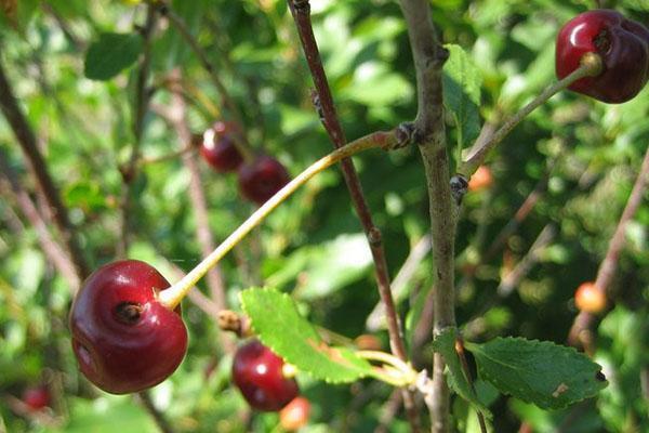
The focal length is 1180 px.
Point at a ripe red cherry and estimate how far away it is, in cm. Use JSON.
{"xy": [126, 328], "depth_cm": 16.5}
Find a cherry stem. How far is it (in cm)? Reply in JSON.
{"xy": [268, 207], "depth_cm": 15.8}
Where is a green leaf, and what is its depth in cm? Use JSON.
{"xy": [538, 371], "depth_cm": 16.7}
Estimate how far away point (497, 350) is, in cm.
17.1
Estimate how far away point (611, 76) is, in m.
0.18
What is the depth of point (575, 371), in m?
0.17
